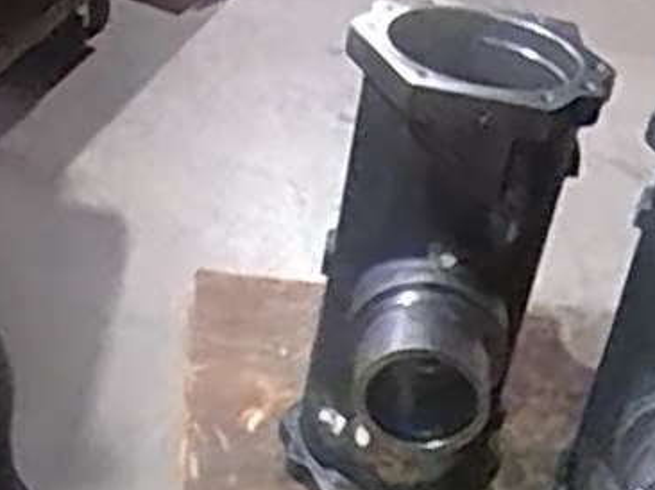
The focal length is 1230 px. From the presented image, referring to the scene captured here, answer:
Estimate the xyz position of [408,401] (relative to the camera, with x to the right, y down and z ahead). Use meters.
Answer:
(0.059, 0.114, 0.906)

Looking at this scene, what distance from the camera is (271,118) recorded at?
2.783 m

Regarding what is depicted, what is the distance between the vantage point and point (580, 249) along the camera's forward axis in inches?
110.17

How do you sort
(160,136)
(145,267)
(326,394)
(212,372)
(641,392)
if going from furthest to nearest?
(160,136) > (145,267) > (212,372) > (326,394) > (641,392)

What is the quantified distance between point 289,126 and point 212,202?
14.85 inches

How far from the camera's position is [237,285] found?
1317 millimetres

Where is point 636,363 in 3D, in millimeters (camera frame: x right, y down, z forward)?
(227, 87, 918)

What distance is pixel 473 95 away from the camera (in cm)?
85.0

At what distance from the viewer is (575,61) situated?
3.076ft

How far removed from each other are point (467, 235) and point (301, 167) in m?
1.648

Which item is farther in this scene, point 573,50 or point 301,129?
point 301,129

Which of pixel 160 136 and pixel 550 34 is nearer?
pixel 550 34

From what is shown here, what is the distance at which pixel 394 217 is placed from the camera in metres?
0.968

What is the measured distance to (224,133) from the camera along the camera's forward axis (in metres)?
2.717

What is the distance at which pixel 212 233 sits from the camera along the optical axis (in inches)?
91.77

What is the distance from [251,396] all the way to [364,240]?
25.3 cm

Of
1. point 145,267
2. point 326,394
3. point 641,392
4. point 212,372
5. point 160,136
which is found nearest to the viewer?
point 641,392

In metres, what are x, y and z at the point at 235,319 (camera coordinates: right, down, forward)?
(-0.095, 0.077, 1.270)

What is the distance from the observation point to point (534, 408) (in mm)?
1221

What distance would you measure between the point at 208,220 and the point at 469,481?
134.7 cm

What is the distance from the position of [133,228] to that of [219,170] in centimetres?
36.5

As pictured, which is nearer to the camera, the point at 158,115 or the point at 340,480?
the point at 340,480

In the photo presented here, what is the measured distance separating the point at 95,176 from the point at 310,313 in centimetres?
121.8
